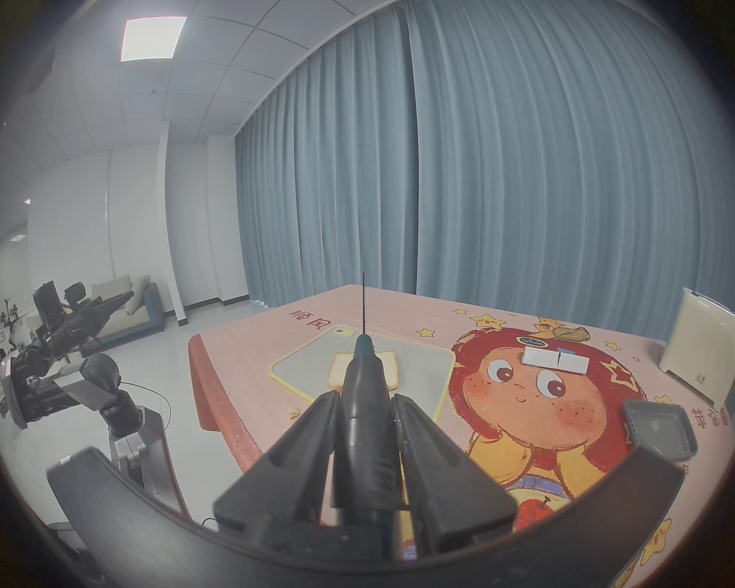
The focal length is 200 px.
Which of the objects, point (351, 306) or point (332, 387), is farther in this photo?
point (351, 306)

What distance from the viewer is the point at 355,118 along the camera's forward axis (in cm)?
109.0

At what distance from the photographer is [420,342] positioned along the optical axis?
0.360m

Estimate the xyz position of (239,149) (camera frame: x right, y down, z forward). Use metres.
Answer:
(-2.062, -2.333, 2.421)

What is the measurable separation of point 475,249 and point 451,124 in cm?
67.4

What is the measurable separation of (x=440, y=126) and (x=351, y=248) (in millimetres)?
982

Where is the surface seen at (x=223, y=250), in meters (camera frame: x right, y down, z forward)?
(-2.366, -0.714, 2.800)

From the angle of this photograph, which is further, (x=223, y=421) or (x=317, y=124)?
(x=317, y=124)

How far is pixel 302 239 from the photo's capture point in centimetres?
180.8

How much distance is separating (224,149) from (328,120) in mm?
2600

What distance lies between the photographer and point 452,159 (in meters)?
0.850

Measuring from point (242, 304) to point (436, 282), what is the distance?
3.112 m

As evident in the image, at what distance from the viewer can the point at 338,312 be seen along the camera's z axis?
0.520m

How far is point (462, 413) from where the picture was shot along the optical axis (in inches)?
7.84

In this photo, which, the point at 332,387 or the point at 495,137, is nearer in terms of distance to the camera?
the point at 332,387

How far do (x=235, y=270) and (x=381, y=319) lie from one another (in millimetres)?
3419

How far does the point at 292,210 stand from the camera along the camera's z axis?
5.884 ft

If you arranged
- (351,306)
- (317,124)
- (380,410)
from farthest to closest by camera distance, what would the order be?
(317,124)
(351,306)
(380,410)

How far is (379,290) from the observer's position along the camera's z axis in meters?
0.704

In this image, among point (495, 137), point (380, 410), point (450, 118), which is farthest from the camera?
point (450, 118)

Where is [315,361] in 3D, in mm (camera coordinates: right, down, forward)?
(-85, 111, 312)

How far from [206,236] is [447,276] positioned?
11.892 ft

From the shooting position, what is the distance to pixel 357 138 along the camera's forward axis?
1.133 metres
